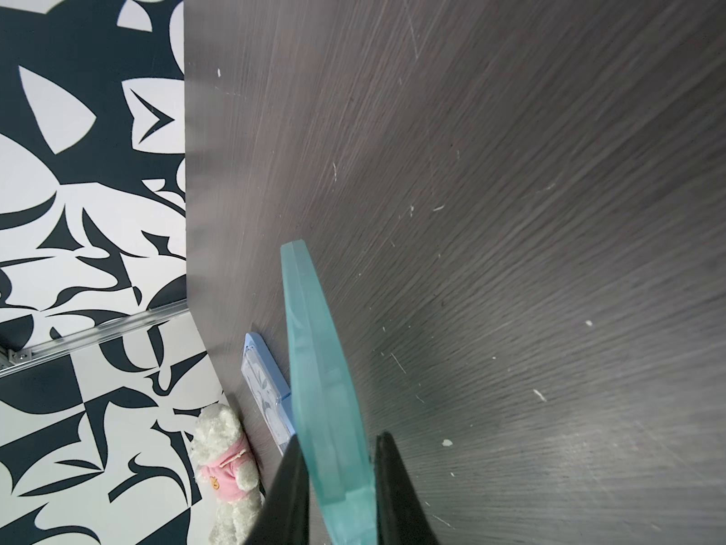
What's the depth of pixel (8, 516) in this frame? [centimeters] 60.0 cm or so.
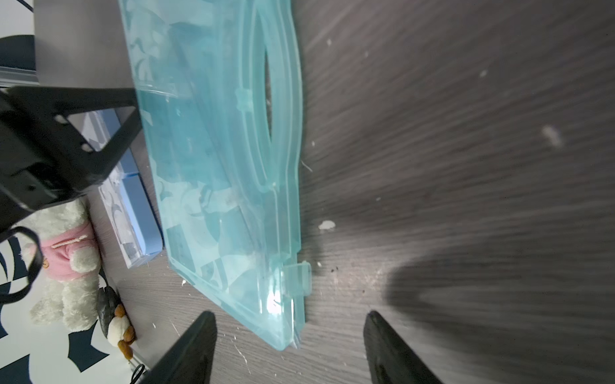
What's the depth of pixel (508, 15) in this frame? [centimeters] 6.5 cm or so.
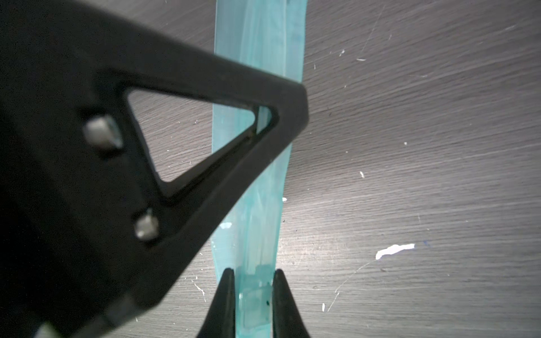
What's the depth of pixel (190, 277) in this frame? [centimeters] 25.9 cm or so.
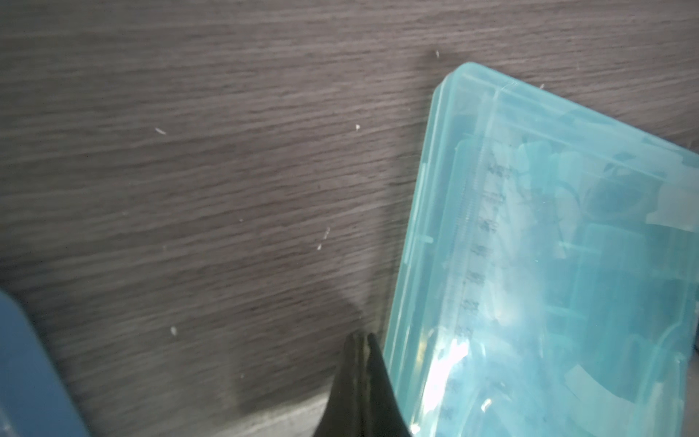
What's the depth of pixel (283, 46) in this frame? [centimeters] 8.1 cm or so.
